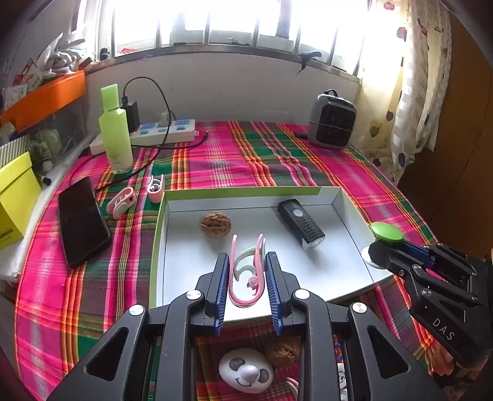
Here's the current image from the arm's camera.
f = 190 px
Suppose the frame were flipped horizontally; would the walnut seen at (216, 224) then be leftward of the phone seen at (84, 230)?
Yes.
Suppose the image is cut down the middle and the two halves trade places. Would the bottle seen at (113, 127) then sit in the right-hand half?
Yes.
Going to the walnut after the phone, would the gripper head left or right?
Right.
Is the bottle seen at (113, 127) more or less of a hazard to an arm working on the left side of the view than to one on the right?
More.
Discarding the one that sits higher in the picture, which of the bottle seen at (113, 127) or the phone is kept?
The phone.
